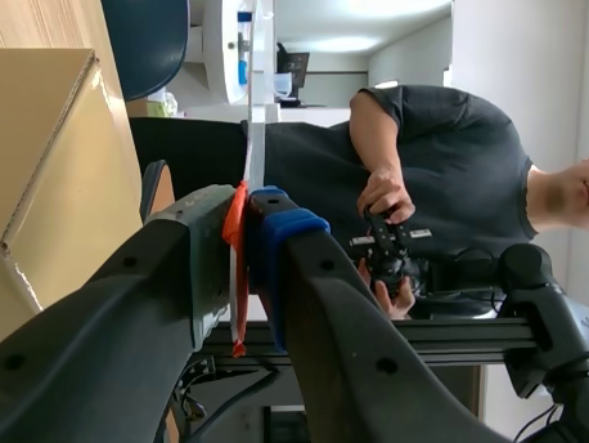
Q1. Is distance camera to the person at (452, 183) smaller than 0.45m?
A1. No

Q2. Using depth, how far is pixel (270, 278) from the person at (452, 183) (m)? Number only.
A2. 1.032

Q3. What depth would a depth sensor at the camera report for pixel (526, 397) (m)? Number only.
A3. 0.948

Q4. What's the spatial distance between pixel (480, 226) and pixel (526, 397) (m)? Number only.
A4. 0.352

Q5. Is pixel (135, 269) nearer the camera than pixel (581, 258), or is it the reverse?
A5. pixel (135, 269)

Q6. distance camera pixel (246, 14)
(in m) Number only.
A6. 2.462

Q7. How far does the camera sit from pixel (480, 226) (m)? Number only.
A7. 1.100

